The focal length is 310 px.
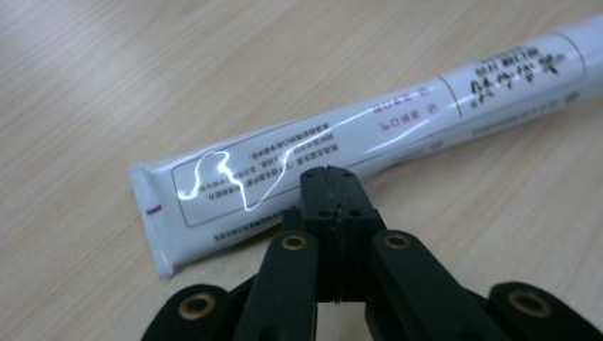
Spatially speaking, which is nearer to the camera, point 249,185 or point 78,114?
point 249,185

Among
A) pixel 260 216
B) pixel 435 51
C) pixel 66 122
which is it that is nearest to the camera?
pixel 260 216

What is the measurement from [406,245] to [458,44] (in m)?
0.123

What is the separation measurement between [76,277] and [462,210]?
15.8 cm

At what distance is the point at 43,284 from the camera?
12.9cm

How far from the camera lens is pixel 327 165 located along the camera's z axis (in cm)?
9.9

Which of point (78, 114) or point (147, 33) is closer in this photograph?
point (78, 114)

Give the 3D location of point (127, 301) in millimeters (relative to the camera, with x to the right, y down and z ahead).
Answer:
(-69, 52, 120)

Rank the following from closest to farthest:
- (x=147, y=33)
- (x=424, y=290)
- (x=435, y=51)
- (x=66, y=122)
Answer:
1. (x=424, y=290)
2. (x=435, y=51)
3. (x=66, y=122)
4. (x=147, y=33)

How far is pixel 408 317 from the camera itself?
5.3 centimetres

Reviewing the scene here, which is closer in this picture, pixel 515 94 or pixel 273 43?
pixel 515 94

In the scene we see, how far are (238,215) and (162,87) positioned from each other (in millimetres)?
102

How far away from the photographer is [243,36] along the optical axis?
0.176 meters

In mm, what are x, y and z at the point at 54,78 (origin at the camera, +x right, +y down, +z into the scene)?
(-151, -56, 187)

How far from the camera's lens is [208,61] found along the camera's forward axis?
0.172 metres

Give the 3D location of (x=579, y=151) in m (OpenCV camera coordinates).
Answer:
(0.106, -0.007, 0.117)

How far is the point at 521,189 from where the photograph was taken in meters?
0.114

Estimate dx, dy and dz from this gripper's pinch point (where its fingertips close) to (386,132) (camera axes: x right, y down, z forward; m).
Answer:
(0.022, -0.022, 0.002)

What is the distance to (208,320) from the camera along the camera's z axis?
5.3 centimetres

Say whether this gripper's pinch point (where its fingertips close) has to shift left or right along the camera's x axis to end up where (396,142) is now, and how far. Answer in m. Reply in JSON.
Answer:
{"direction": "right", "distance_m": 0.026}

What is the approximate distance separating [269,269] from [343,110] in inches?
2.88

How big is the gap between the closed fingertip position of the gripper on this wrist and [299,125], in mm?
26

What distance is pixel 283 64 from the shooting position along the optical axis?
161 mm

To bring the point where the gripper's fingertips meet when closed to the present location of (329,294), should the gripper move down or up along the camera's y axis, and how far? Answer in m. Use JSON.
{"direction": "down", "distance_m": 0.024}

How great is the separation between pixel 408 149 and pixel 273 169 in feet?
0.171

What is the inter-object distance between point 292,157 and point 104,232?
96 mm

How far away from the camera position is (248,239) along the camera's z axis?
116 millimetres
